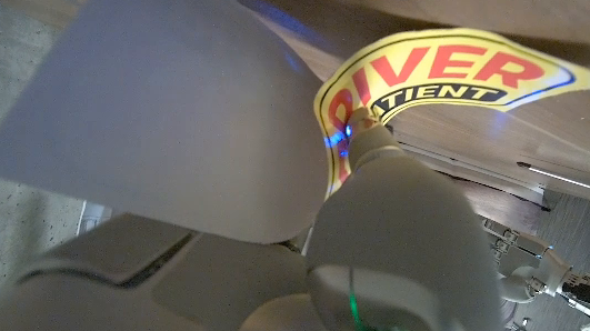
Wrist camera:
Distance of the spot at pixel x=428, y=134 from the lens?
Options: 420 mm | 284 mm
420 mm
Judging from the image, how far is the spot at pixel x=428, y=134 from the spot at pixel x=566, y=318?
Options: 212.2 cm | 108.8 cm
212.2 cm
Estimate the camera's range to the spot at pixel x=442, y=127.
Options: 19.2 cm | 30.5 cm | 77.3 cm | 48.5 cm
30.5 cm
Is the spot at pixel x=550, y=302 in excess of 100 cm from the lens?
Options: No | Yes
Yes
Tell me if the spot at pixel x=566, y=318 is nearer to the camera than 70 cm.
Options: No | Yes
No
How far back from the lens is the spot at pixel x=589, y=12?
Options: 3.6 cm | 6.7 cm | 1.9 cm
6.7 cm
